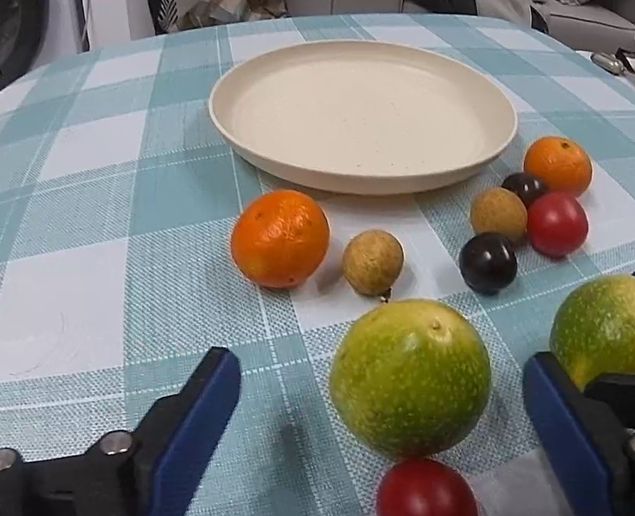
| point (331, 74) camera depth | 0.370 m. |
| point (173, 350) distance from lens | 0.194 m. |
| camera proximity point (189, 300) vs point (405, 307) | Point (405, 307). |
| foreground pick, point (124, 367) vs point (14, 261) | Point (124, 367). |
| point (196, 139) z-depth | 0.322 m. |
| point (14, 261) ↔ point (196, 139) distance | 0.165 m. |
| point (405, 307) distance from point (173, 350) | 0.118 m. |
